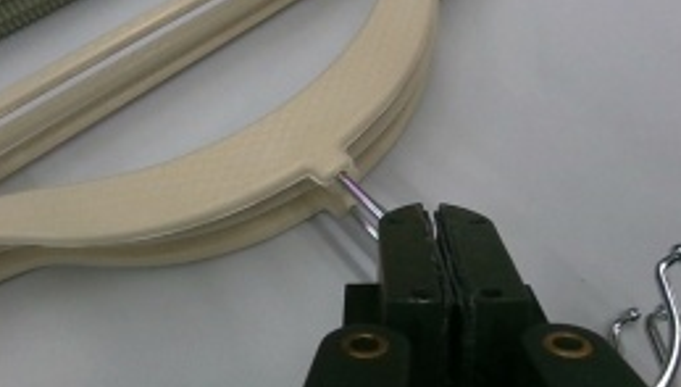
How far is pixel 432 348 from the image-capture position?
0.246ft

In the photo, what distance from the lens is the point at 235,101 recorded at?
0.550 feet

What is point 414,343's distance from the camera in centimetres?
7.5

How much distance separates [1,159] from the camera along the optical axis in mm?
161

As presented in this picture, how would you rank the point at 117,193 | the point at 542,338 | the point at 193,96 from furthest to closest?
the point at 193,96 → the point at 117,193 → the point at 542,338

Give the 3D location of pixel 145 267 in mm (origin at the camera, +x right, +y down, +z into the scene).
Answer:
(-47, 18, 142)

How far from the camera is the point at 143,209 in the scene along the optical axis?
0.411 ft

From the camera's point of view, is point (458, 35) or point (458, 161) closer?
point (458, 161)

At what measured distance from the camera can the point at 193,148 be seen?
6.30 inches

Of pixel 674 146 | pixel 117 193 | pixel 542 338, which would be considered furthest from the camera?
pixel 674 146

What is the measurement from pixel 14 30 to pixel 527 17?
0.161 meters

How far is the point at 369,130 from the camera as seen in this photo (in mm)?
138

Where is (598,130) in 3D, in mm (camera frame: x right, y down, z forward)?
(71, -17, 153)

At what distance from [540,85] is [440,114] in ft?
0.102

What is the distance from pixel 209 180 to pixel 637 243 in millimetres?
103

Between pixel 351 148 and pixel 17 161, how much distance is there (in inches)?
3.70

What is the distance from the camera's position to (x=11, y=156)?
0.161 meters

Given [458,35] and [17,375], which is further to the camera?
[458,35]

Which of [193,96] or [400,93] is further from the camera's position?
[193,96]

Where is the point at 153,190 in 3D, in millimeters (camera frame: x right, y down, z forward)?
(-40, 0, 127)

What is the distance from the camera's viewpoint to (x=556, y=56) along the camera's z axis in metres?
0.168

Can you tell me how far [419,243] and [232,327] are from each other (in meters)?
0.062

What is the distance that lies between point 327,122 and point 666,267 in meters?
0.088
